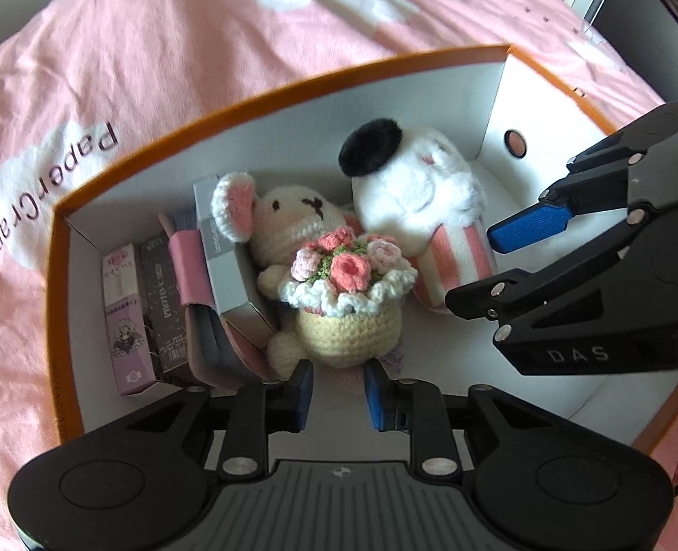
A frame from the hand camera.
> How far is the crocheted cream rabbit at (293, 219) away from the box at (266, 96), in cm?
6.7 centimeters
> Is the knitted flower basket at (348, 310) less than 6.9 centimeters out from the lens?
No
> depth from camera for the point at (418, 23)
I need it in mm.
308 millimeters
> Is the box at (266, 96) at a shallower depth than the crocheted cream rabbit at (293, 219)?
Yes
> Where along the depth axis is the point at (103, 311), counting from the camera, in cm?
15.7 centimeters
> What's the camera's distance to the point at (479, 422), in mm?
80 millimeters
